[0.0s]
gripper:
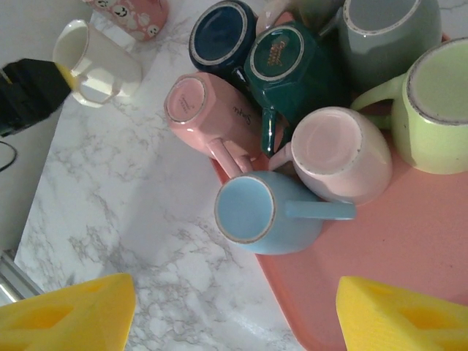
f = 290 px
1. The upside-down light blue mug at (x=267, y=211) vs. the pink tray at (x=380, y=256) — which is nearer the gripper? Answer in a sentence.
When the upside-down light blue mug at (x=267, y=211) and the pink tray at (x=380, y=256) are compared by distance to the fingertips, the closer is the upside-down light blue mug.
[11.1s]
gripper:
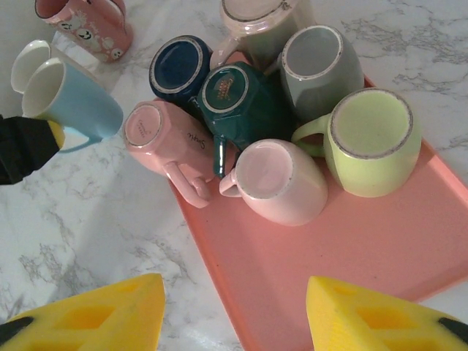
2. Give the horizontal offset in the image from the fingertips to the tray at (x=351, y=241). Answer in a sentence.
The arm's lateral step to align the jaws with the tray at (x=351, y=241) is 11.8 centimetres right.
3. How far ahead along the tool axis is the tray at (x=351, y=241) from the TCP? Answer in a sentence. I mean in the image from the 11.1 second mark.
In the gripper's forward direction, the gap from the tips to the tray at (x=351, y=241) measures 17.3 centimetres.
